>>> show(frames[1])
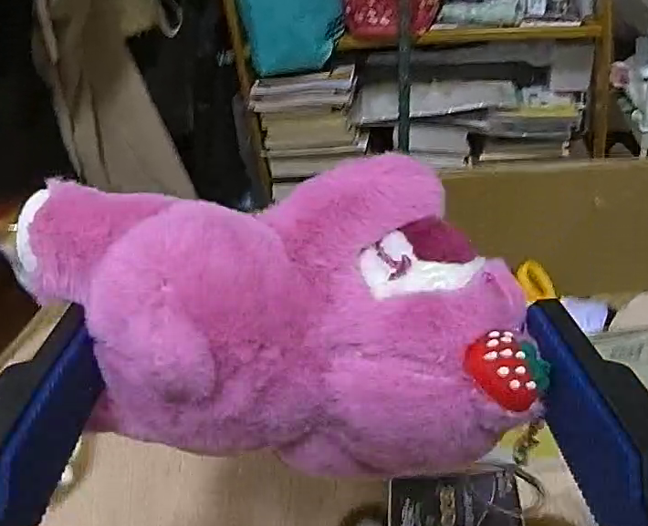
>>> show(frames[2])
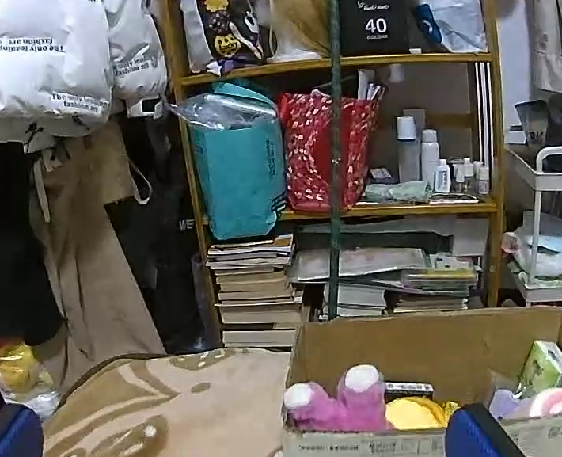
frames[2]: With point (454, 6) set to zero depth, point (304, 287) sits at 10 in.
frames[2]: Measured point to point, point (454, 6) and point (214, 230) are 28 in apart.
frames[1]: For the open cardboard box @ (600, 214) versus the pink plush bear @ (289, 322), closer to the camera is the pink plush bear.
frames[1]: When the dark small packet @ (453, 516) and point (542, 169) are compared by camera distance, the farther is point (542, 169).
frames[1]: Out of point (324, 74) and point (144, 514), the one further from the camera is point (324, 74).
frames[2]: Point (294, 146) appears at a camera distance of 41 in.
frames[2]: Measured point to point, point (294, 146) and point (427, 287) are 17 in apart.
